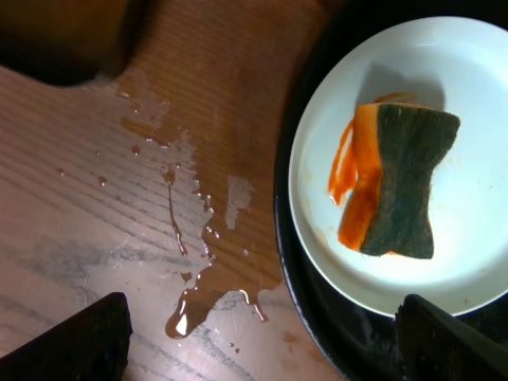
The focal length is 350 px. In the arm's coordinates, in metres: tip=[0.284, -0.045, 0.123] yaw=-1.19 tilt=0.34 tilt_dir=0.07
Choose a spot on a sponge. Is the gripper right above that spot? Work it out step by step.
Sponge: at (399, 180)
Where the gripper would land: (241, 217)
Gap right in the picture ≈ 0.084 m
Gap up in the picture ≈ 0.028 m
Picture right, in the arm's axes = (cos(yaw), sin(yaw)) = (cos(-1.19), sin(-1.19)) = (0.372, -0.928)
Picture up, in the arm's axes = (-sin(yaw), cos(yaw)) = (0.928, 0.372)
Move = gap right · picture right + gap up · picture up = 0.084 · (0.372, -0.928) + 0.028 · (0.928, 0.372) = (0.057, -0.068) m
New position = tip + move = (0.284, -0.045) + (0.057, -0.068) = (0.341, -0.113) m
Length of the move = √(0.057² + (-0.068)²) = 0.089 m
Lined up (within 0.02 m)? 0.089 ≥ 0.02, so no
